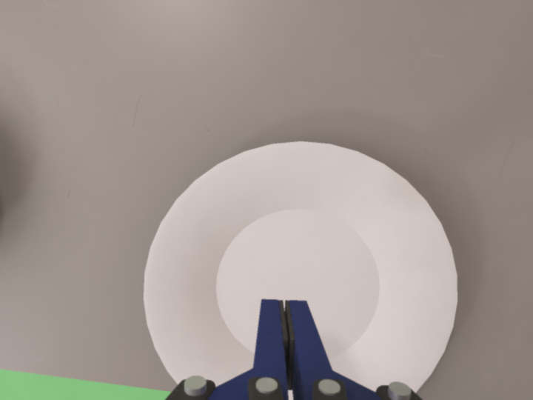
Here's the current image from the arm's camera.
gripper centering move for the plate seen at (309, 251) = Right by 1.6 cm, up by 0.6 cm.
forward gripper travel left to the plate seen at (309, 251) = 5.7 cm.
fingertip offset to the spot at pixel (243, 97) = Left by 1.5 cm, up by 7.8 cm, forward by 6.5 cm.
